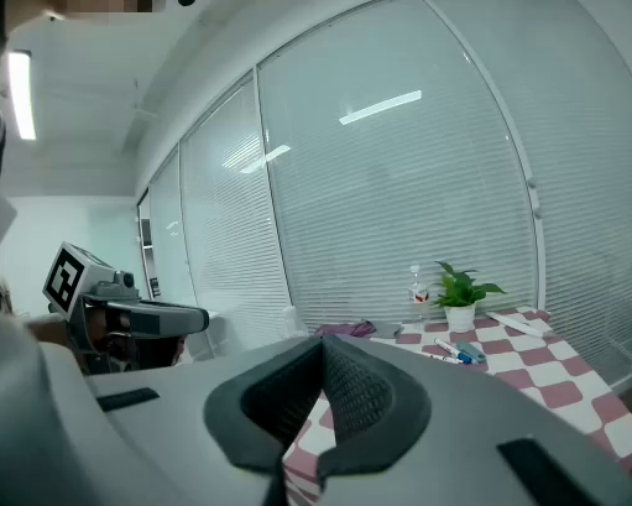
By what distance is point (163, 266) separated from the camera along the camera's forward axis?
1.838 meters

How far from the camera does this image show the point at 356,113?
0.689m

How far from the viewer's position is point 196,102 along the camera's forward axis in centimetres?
120.6

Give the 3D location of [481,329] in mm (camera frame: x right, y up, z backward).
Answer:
(521, -253, -450)

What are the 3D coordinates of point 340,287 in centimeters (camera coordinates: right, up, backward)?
(11.1, -15.8, -83.3)

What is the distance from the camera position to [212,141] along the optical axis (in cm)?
118.7

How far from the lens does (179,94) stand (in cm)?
137.0

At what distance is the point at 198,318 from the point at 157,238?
8.103 feet

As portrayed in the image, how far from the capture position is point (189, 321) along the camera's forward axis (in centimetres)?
16.1

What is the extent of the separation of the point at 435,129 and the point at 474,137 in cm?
15.2

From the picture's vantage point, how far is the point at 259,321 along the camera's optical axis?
3.629 feet

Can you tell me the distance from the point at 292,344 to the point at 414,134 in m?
0.820

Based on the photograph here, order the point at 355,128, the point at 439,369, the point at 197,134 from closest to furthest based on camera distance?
the point at 439,369
the point at 355,128
the point at 197,134

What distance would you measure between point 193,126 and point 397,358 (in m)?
2.021

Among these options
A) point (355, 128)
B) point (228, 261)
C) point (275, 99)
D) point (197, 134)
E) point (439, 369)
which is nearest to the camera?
point (439, 369)

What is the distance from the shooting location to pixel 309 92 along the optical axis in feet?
2.561

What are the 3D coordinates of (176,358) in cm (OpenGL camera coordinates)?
(-16.0, -12.1, -17.3)

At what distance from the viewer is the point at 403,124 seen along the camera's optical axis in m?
0.607

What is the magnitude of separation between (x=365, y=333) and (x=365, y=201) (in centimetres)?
52.2

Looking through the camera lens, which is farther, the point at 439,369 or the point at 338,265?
the point at 338,265

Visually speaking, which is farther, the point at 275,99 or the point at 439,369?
the point at 275,99

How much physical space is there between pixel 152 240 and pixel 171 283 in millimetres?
735

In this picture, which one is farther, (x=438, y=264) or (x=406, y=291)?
(x=406, y=291)
